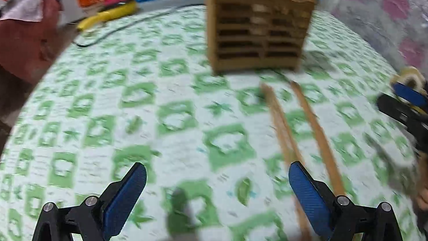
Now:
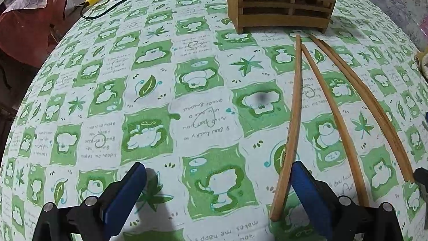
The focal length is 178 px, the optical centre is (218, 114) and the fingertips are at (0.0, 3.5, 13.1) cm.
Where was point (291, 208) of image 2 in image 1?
[249, 229]
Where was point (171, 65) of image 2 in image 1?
[154, 107]
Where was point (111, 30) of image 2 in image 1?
[101, 64]
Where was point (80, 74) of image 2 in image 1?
[74, 105]
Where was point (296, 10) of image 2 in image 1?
[268, 52]
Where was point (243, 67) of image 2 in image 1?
[215, 111]
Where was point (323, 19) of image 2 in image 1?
[294, 58]
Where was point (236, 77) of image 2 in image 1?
[208, 120]
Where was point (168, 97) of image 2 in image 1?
[151, 136]
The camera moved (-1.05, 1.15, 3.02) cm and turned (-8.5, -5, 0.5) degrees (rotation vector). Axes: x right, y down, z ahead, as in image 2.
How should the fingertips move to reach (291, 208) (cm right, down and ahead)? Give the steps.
In image 1: (249, 229)
Lens distortion: too large to triangulate
Estimated depth ≈ 9.7 cm
Right of the camera ≈ 4.7 cm
Down from the camera ≈ 6.1 cm
From the fingertips = (right, down, depth) - fingertips = (4.7, 6.1, 9.7) - (0.0, 3.5, 13.1) = (4.7, 2.6, -3.4) cm
Between the fingers? maybe
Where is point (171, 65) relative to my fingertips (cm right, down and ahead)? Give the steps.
In image 1: (154, 107)
Lens distortion: too large to triangulate
Estimated depth ≈ 16.9 cm
Right of the camera ≈ -4.7 cm
Down from the camera ≈ -4.9 cm
From the fingertips = (right, down, depth) - fingertips = (-4.7, -4.9, 16.9) - (0.0, 3.5, 13.1) = (-4.7, -8.4, 3.8) cm
Between the fingers? no
